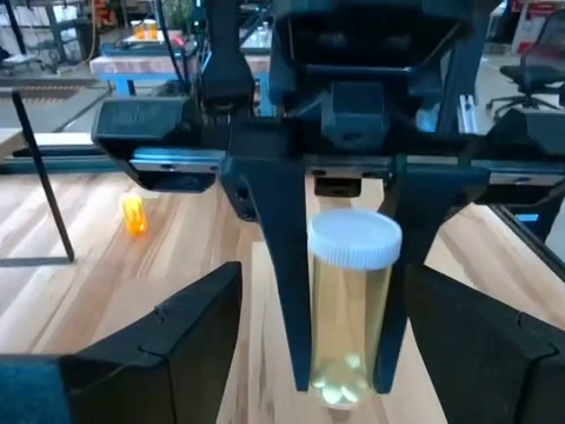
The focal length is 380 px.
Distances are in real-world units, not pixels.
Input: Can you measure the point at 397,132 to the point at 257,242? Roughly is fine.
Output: roughly 0.33 metres
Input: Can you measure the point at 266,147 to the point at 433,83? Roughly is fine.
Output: roughly 0.06 metres
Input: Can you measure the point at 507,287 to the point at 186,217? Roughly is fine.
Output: roughly 0.38 metres
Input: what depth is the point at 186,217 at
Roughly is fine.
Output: roughly 0.50 metres
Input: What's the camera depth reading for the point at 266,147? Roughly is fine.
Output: roughly 0.13 metres
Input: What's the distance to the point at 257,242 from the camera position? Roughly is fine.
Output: roughly 0.45 metres
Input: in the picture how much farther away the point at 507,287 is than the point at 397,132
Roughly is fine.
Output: roughly 0.24 metres
